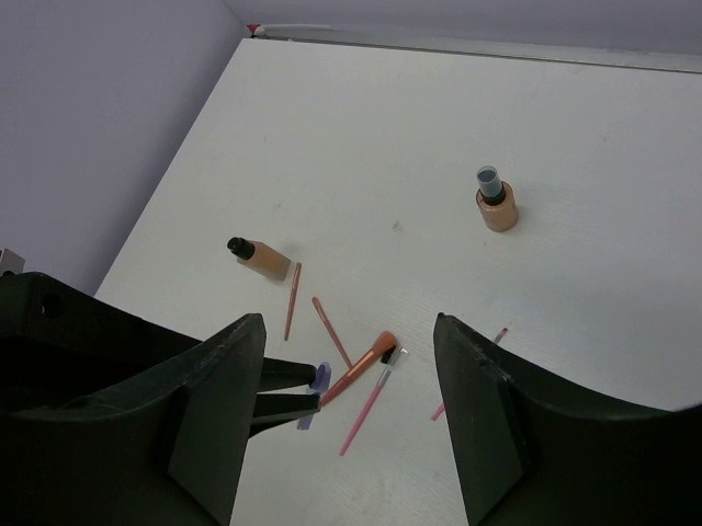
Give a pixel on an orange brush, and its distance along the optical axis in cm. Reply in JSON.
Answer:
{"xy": [362, 365], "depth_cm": 48.0}

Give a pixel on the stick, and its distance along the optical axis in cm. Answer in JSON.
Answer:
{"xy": [319, 381], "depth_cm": 21.0}

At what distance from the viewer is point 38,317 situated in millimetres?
127

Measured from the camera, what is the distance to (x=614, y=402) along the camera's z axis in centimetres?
7.3

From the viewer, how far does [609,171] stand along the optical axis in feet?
1.453

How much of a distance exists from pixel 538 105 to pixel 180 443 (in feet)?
1.767

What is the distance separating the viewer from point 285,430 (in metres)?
0.503

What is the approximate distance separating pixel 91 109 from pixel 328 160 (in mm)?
407

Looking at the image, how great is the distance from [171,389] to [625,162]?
19.50 inches

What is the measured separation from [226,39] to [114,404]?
914 millimetres

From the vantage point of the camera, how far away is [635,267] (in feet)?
1.322

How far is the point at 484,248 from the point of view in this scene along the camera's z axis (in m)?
0.473

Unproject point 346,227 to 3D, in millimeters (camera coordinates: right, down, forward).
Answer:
(-1, -44, 562)

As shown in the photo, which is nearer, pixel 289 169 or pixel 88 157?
pixel 289 169

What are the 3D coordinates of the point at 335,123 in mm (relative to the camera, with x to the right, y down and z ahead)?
(-18, -203, 633)

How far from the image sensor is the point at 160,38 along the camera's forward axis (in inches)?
29.07

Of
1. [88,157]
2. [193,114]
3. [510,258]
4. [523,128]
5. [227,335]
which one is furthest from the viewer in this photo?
[193,114]

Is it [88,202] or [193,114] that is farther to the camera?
[193,114]

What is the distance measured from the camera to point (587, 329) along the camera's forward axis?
1.323ft
